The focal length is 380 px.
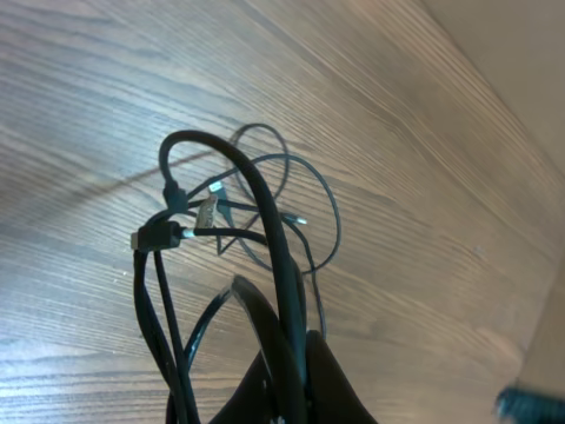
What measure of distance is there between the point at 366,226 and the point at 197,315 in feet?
0.82

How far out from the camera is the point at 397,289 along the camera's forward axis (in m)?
0.58

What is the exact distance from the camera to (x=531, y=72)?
546 millimetres

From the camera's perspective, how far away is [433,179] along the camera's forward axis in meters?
0.58

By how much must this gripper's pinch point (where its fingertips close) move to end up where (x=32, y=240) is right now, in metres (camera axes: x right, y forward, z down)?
(-0.215, 0.237, -0.009)

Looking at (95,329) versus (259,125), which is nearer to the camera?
(95,329)

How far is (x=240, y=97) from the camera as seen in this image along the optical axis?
403 mm

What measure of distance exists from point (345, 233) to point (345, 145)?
11.6cm

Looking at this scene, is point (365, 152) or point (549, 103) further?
point (549, 103)

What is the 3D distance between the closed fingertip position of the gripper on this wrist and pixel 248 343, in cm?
38.8

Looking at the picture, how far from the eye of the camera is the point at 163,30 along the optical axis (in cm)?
35.5

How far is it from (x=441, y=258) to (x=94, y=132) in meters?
0.54

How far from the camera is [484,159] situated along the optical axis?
0.64 metres

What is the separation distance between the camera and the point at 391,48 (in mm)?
495

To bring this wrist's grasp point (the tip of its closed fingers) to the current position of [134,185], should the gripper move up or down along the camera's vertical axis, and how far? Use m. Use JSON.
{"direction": "up", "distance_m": 0.059}

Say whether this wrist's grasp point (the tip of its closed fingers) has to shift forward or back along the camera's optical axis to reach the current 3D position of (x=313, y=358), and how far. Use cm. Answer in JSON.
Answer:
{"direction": "back", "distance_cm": 2.0}

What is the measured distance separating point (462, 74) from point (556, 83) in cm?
13.5

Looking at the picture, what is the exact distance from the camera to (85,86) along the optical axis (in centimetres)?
33.2

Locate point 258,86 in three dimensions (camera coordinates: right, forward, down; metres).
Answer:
(-0.025, 0.411, -0.134)

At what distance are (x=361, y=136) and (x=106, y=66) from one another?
0.30 meters

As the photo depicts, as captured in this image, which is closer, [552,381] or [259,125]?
[259,125]

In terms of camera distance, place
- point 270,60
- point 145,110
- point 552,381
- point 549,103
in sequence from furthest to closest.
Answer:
point 552,381 > point 549,103 > point 270,60 > point 145,110

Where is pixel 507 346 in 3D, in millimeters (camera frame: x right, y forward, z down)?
(489, 798, 292)

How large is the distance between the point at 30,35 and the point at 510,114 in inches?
27.55

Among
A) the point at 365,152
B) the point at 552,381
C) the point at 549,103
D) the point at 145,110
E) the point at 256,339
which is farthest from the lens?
the point at 552,381

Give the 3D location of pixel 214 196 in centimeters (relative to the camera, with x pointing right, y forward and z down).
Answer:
(-7.0, 40.3, -1.6)

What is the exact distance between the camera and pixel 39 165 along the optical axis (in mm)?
326
